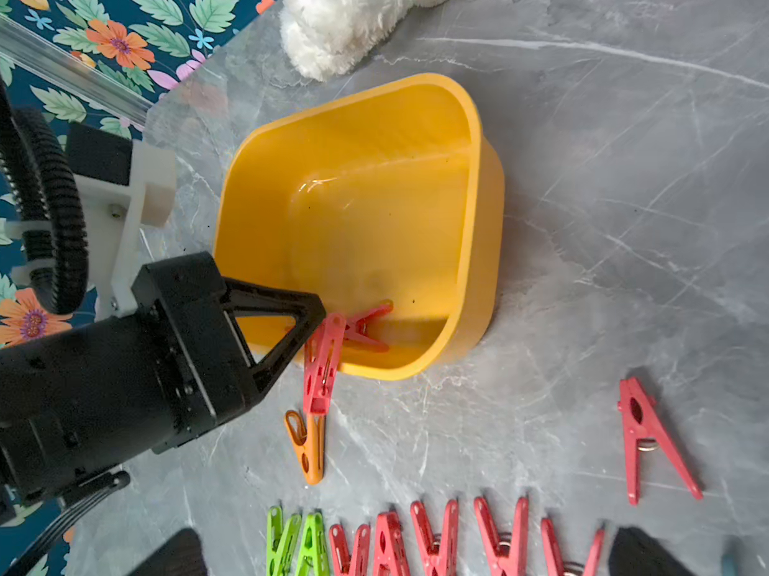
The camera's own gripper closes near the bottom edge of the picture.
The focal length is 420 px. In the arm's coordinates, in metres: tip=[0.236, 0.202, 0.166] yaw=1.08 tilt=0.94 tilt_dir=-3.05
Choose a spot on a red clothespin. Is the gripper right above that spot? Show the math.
Red clothespin: at (641, 424)
Going straight down, the gripper lands at: (580, 492)
Offset right in the picture ≈ 0.034 m
Offset up in the picture ≈ 0.030 m
Picture right, in the arm's axes = (cos(yaw), sin(yaw)) = (cos(1.08), sin(1.08)) = (0.471, 0.882)
Picture up, in the arm's axes = (-sin(yaw), cos(yaw)) = (-0.882, 0.471)
Move = offset right · picture right + offset up · picture up = 0.034 · (0.471, 0.882) + 0.030 · (-0.882, 0.471) = (-0.010, 0.044) m
Target = tip + move = (0.236, 0.202) + (-0.010, 0.044) = (0.226, 0.246) m
Distance to move = √((-0.010)² + 0.044²) = 0.045 m
Lined up (within 0.02 m)? 0.045 ≥ 0.02, so no
